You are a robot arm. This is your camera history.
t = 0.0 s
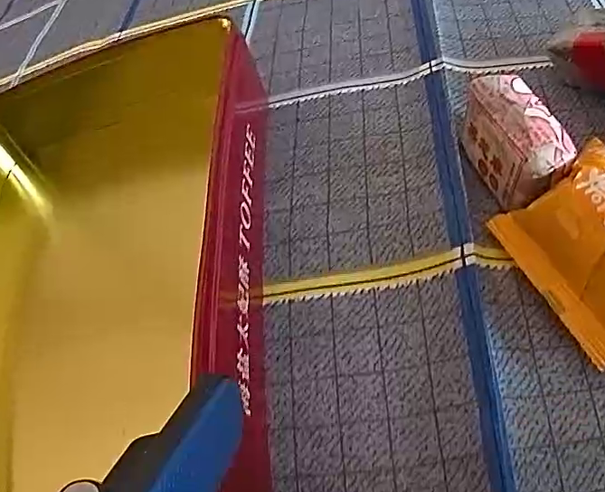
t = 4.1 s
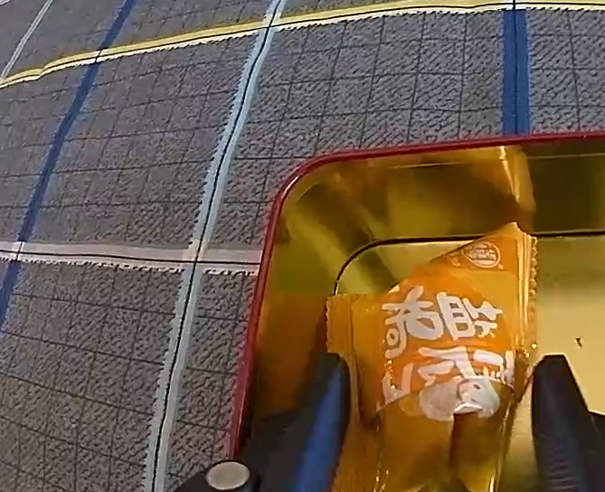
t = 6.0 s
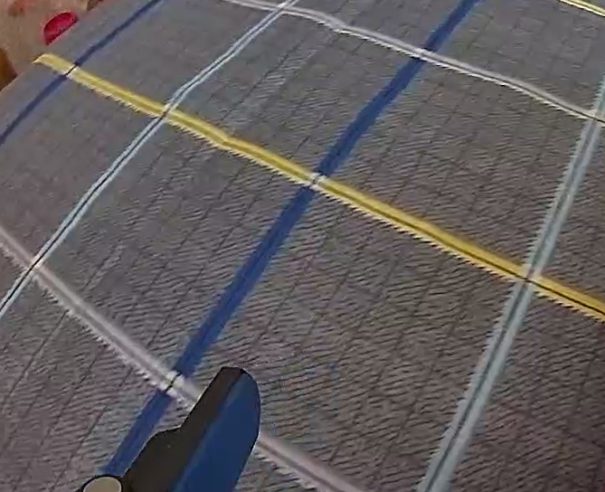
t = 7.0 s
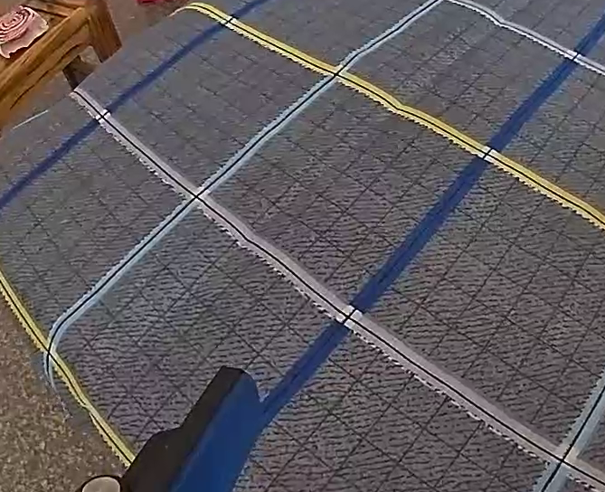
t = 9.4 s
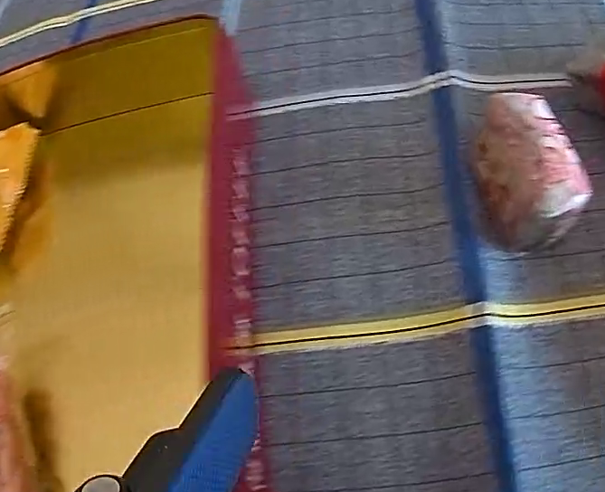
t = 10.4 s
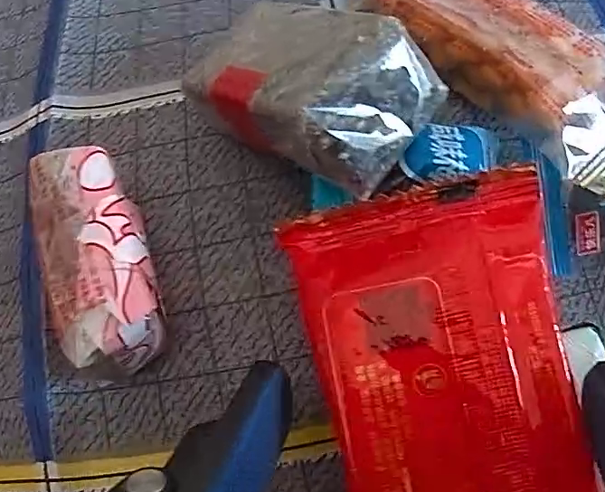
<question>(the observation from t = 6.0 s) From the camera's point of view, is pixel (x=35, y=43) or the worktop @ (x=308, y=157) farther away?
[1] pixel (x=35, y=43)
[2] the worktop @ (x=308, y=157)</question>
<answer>[1]</answer>
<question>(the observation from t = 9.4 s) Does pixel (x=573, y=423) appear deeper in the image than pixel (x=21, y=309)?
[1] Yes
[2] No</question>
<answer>[2]</answer>
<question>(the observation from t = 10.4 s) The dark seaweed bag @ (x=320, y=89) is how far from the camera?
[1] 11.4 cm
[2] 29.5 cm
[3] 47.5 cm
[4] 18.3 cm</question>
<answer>[1]</answer>
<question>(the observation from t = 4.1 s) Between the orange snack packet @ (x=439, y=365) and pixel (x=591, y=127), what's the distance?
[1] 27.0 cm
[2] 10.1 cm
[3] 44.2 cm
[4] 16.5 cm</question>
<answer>[2]</answer>
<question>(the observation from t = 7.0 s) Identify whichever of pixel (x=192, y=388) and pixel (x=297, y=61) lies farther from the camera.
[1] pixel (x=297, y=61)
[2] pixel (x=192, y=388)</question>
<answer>[1]</answer>
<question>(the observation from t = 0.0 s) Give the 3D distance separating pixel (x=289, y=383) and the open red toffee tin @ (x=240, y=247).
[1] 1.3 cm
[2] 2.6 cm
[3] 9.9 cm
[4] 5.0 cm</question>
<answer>[4]</answer>
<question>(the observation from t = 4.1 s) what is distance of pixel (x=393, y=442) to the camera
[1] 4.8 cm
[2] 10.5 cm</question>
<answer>[2]</answer>
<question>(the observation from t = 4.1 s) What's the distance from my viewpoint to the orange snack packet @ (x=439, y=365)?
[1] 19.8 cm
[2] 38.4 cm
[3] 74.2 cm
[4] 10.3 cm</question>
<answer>[4]</answer>
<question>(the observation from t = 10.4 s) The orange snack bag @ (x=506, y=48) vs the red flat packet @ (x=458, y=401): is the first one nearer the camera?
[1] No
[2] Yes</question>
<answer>[1]</answer>
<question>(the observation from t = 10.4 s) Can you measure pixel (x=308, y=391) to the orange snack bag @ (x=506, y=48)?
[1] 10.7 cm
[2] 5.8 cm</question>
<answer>[1]</answer>
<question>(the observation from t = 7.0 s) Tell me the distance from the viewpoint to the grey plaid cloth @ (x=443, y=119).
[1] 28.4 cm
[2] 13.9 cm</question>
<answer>[1]</answer>
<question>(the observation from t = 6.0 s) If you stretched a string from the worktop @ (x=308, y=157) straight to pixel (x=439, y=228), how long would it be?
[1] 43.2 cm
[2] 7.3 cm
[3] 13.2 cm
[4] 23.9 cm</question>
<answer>[2]</answer>
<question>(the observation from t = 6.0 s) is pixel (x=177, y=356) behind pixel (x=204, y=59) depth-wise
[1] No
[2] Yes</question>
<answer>[1]</answer>
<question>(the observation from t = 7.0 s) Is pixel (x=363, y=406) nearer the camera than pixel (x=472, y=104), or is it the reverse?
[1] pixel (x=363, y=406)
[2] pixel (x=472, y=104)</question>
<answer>[1]</answer>
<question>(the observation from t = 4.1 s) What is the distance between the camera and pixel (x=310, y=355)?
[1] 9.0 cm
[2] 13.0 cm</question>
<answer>[2]</answer>
